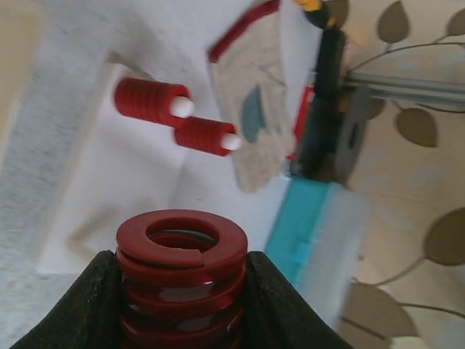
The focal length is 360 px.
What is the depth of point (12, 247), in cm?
24.9
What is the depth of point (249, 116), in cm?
45.7
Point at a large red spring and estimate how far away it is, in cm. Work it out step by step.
Pixel: (180, 256)
Endpoints: (122, 286), (242, 286)
Size in pixels = 242 - 122 = 120 px
Actual size ≈ 2.7 cm
Depth = focal length × actual size / size in pixels = 360 × 2.7 / 120 = 8.1 cm
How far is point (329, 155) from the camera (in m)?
0.687
